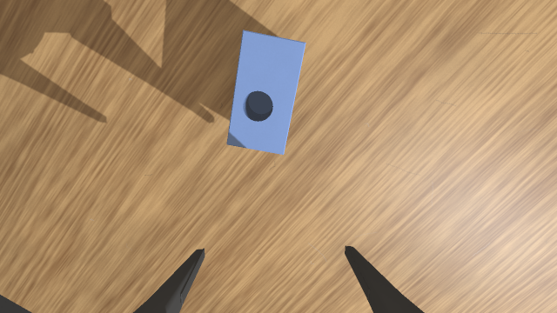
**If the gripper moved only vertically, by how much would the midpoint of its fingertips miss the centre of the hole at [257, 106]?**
7 cm

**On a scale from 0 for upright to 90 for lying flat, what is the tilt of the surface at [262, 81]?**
90°

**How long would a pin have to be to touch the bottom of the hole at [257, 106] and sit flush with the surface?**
3 cm

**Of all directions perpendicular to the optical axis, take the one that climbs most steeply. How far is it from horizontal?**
16°

